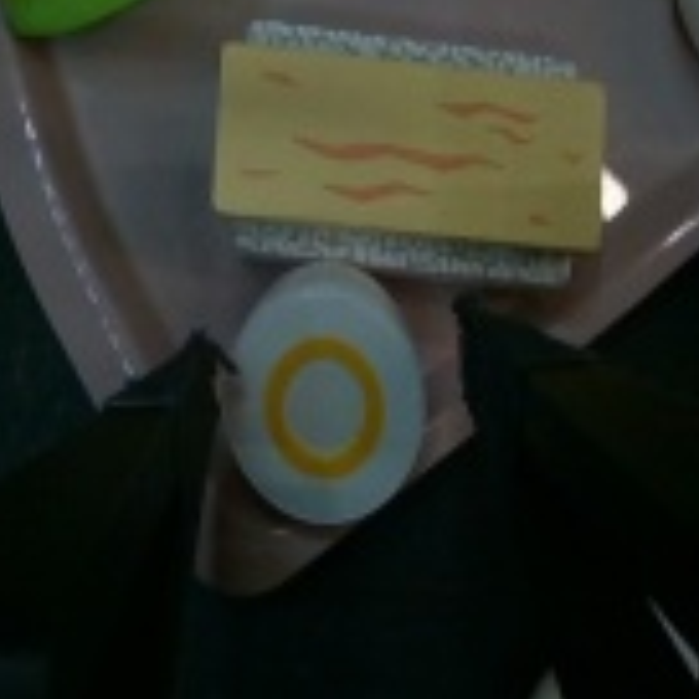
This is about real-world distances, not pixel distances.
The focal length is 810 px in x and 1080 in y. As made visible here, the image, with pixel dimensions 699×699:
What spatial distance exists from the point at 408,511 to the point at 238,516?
0.038 m

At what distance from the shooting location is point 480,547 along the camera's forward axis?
0.181 metres

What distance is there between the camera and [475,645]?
181mm

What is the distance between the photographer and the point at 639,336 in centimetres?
18.7

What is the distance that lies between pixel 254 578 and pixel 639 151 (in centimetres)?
10.9

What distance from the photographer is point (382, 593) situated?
18.0 cm

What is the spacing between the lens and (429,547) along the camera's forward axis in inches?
7.12

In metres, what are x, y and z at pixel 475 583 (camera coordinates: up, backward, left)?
(-0.038, -0.181, -0.027)

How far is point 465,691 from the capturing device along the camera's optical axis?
181 mm

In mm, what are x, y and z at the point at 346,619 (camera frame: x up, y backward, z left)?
(-43, -179, 1)

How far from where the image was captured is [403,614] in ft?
0.592

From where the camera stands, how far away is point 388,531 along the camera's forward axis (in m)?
0.180

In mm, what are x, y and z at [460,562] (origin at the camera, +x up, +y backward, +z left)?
(-35, -181, -24)

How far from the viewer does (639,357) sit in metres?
0.187
